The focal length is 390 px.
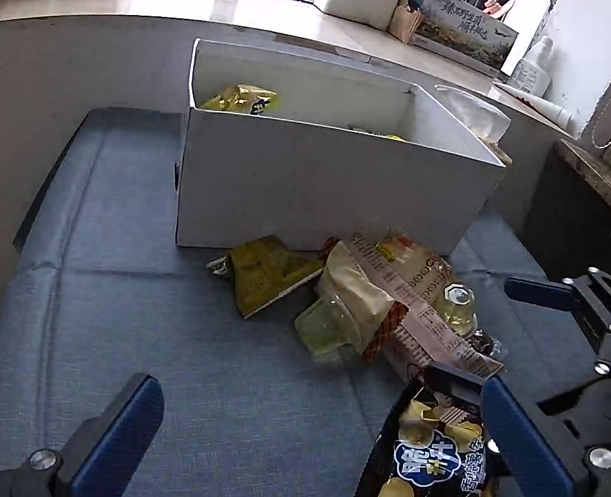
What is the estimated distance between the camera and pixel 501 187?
29.03 inches

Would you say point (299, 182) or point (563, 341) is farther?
point (563, 341)

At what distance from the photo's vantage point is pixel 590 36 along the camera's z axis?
613mm

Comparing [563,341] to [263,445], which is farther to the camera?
[563,341]

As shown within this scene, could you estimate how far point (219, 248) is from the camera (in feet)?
1.04

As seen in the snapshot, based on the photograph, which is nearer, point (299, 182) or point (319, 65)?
point (299, 182)

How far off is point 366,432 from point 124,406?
0.18 metres

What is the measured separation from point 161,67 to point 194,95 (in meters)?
0.09

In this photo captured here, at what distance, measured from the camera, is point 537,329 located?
356 mm

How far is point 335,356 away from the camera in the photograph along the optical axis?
26.9cm

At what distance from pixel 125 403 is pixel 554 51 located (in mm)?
1061

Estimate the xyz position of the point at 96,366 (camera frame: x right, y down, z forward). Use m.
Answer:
(-0.133, 0.072, 0.209)

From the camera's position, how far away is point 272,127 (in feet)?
0.83

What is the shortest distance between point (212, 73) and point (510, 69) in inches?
36.19

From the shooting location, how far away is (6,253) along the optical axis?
1.818ft

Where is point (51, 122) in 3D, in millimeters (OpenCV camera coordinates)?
(-361, -182, 439)

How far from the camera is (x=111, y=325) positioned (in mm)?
234
